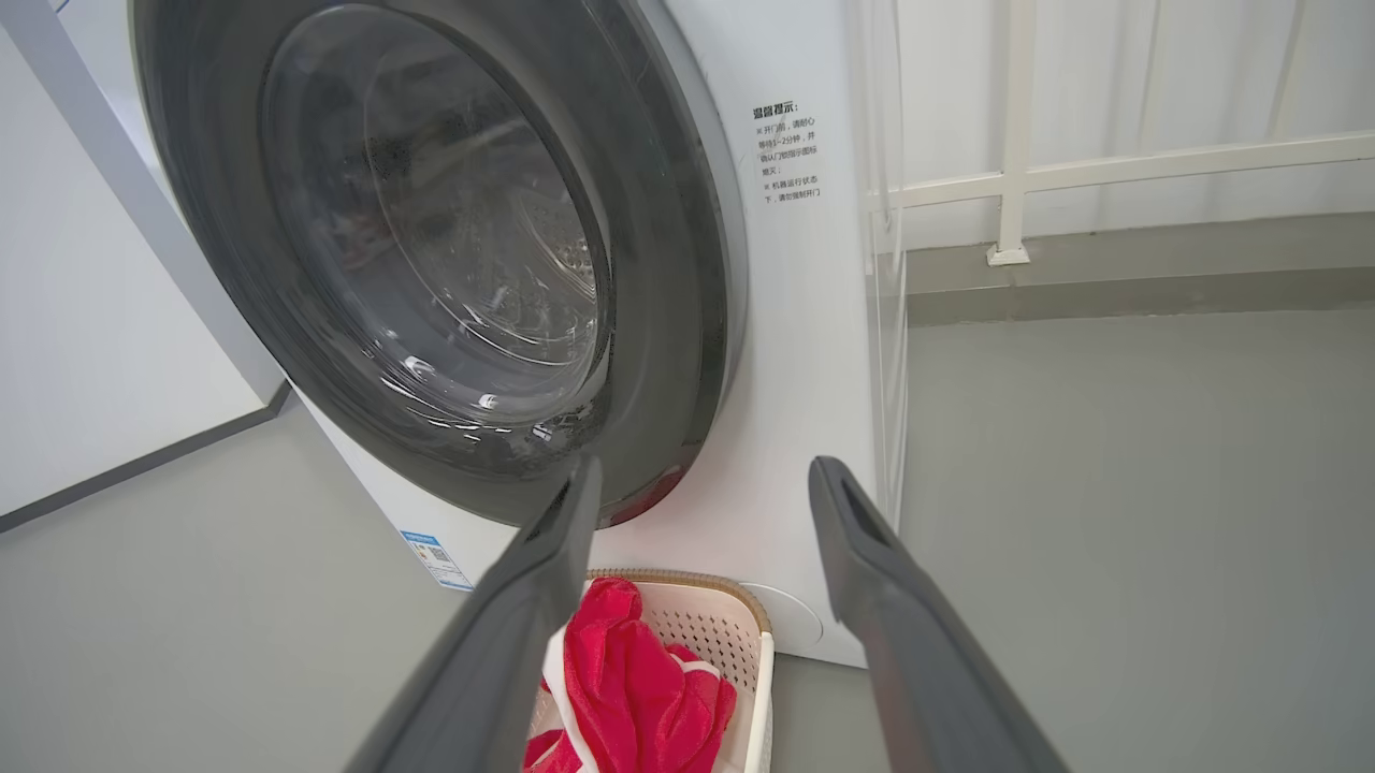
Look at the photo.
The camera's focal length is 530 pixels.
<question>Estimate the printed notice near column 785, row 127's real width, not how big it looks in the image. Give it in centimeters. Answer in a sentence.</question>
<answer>To fit around the printed notice near column 785, row 127, the fingers should spread 3.0 centimeters.</answer>
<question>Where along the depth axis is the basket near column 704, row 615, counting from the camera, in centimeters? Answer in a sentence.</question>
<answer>The estimated depth of the basket near column 704, row 615 from the camera is 52.3 centimeters.</answer>
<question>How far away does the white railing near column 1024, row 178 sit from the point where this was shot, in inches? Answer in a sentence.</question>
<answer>Seen from the camera, the white railing near column 1024, row 178 lies at a depth of 40.0 inches.</answer>
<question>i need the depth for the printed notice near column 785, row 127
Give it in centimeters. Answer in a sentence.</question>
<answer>The printed notice near column 785, row 127 has a depth from the camera of 26.2 centimeters.</answer>
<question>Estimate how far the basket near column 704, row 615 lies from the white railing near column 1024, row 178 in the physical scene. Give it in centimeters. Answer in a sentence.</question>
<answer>In the real scene, the white railing near column 1024, row 178 and the basket near column 704, row 615 are separated by 106.5 centimeters, point to point.</answer>
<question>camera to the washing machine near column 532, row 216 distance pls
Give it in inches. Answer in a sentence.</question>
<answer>Measured from the camera, the washing machine near column 532, row 216 is 15.6 inches away.</answer>
